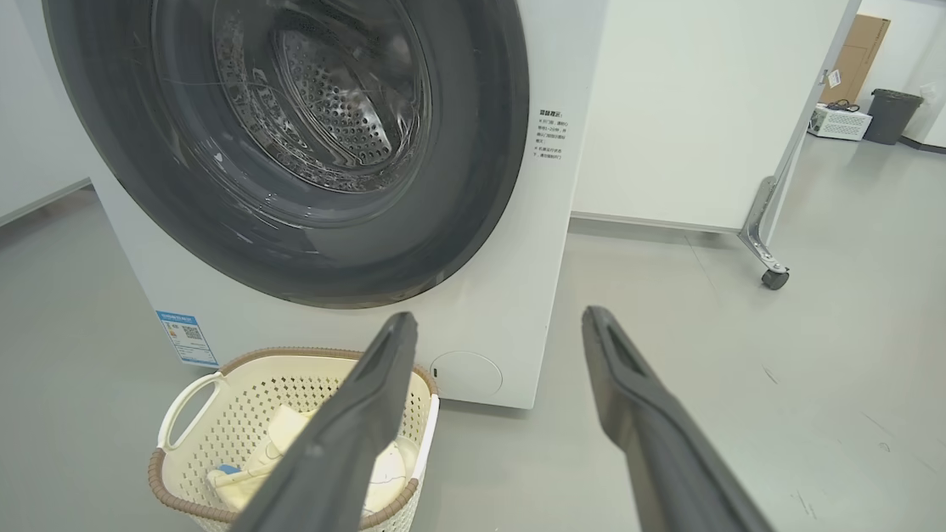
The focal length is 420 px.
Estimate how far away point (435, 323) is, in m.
0.571
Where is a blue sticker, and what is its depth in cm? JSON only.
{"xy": [183, 327], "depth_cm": 63.0}
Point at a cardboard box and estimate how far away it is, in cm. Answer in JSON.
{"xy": [847, 76], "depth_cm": 264.9}
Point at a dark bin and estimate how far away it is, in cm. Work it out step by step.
Pixel: (896, 104)
Opposite edges: (868, 112), (908, 121)
Size in the image = √((908 - 868)² + (121 - 112)²) = 41 px
Real size ≈ 25.2 cm
Depth = focal length × real size / size in the image = 420 × 25.2 / 41 = 258.1 cm
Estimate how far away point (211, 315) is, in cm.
60.7
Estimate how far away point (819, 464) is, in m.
0.643
